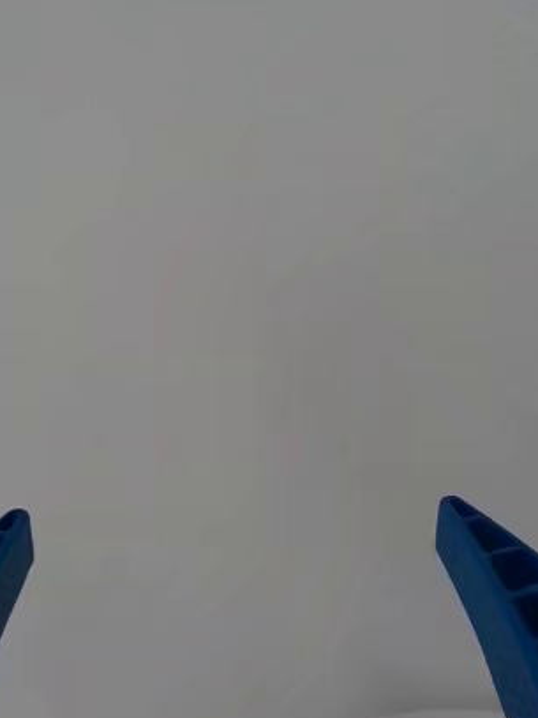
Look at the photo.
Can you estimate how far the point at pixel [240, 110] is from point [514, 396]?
121 mm
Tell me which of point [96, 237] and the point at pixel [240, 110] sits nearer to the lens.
The point at pixel [240, 110]
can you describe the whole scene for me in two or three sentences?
a plain, smooth grey surface fills almost the whole view, with only faint changes in shade. two blue gripper fingers poke in from the lower left and lower right, and the right one shows a row of hollow openings. there's nothing between the fingers, just a small paler patch at the bottom edge near the right one.
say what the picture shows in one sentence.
it's a view of a mostly blank grey surface with two blue gripper fingers at the lower sides and nothing held between them.
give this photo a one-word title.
blankness
